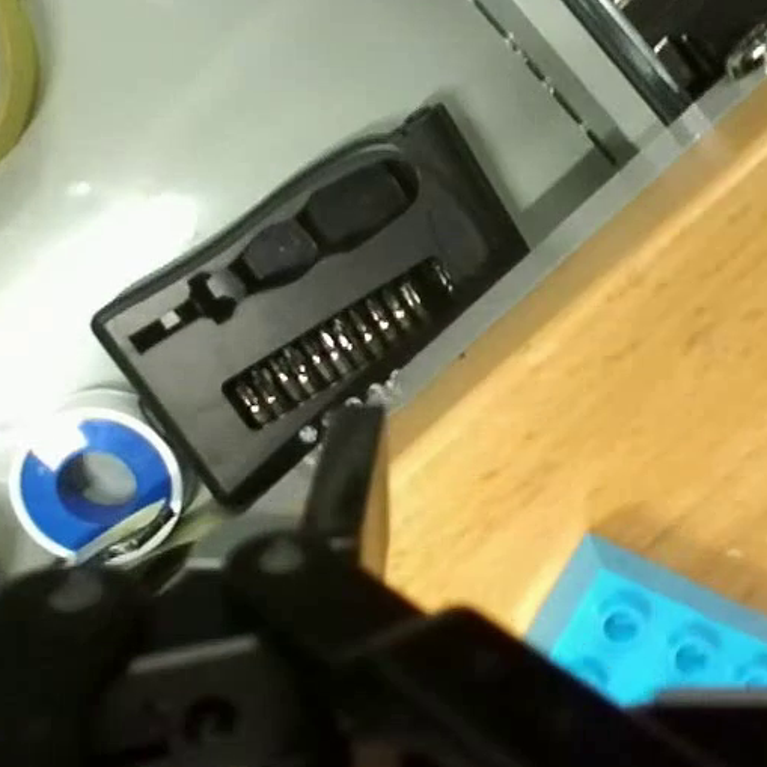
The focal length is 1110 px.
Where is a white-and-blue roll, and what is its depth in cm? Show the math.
Location: (74, 525)
Endpoints: (49, 418), (141, 555)
Span in the image = sqrt((141 - 49)^2 + (555 - 418)^2) = 165 px
Real span ≈ 5.3 cm
Depth = focal length * real span / span in the image = 1110 * 5.3 / 165 = 35.7 cm
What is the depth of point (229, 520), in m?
0.360
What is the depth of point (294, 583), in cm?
11.0
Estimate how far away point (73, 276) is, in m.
0.357
